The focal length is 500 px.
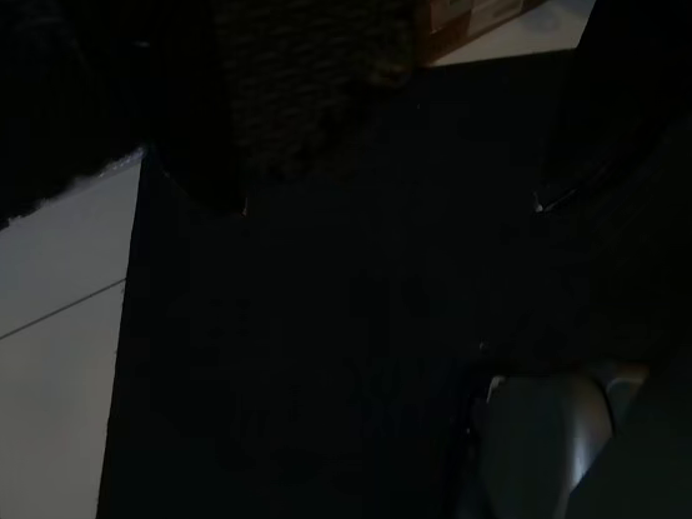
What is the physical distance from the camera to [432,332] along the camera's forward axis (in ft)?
1.88

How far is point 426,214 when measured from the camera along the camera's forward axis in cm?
62.8

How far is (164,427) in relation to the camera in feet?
1.88

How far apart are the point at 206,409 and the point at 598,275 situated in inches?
19.06

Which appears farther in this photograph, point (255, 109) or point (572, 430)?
point (255, 109)

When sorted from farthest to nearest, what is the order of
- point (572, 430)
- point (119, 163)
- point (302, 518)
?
1. point (119, 163)
2. point (302, 518)
3. point (572, 430)

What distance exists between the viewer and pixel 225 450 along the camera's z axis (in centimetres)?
55.2

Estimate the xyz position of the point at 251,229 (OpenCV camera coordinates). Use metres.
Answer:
(-0.124, -0.039, 0.652)

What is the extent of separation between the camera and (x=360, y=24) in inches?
23.33

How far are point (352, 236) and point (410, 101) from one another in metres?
0.22

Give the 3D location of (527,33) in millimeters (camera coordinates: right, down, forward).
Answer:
(264, -328, 714)

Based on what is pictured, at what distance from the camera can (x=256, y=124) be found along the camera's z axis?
0.62 meters

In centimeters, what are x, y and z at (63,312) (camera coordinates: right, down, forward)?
(-37.6, 7.0, 65.4)

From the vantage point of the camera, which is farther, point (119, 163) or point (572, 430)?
point (119, 163)

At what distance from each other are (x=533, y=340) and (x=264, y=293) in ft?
1.06

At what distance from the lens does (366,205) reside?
642 millimetres

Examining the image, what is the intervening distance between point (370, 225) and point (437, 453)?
280 millimetres

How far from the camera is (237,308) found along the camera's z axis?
0.62 m

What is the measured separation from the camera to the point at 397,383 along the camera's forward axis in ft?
1.81

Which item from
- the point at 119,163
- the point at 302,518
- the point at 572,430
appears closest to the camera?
the point at 572,430

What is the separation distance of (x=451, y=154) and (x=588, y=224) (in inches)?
7.57

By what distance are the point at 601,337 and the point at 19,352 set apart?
2.356 ft
